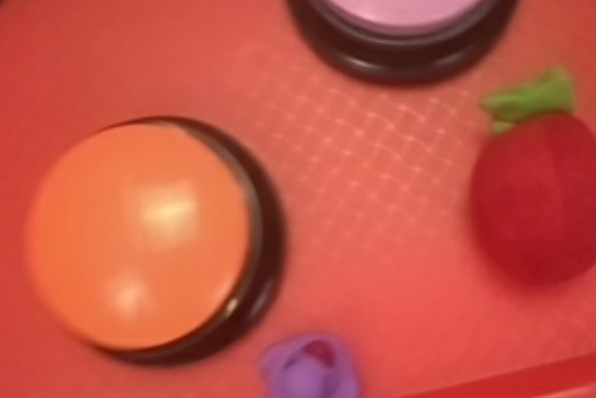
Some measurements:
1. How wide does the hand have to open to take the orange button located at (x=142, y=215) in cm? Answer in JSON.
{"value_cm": 7.5}
